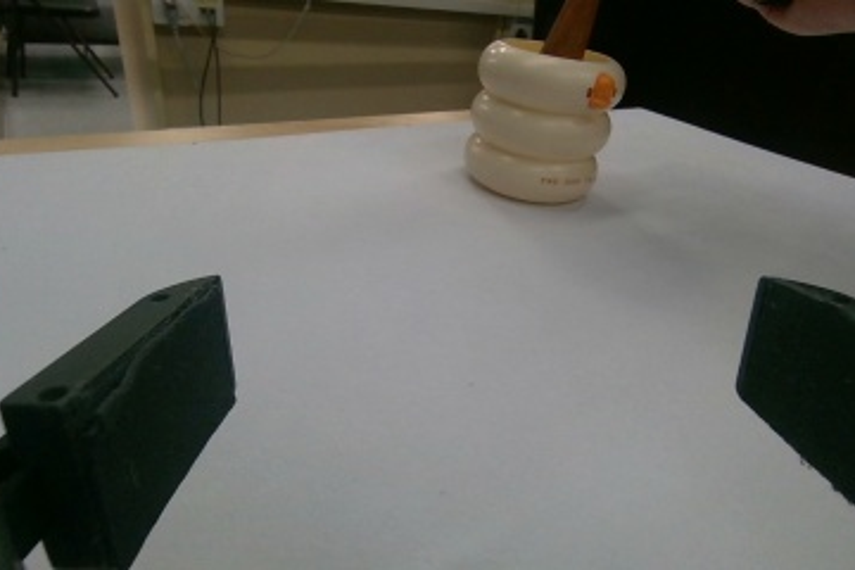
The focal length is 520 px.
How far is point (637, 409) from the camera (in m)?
0.207
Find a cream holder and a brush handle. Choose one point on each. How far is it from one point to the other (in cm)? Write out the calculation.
Cream holder: at (540, 117), depth ≈ 34.2 cm
Brush handle: at (568, 41), depth ≈ 34.7 cm
Gap in the image plane ≈ 5.8 cm
Depth gap = 34.7 − 34.2 = 0.5 cm
Distance = √(gap in the image plane² + depth gap²) = √(5.8² + 0.5²) = 5.8 cm
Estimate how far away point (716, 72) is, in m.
0.993
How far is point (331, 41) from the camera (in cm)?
154.9
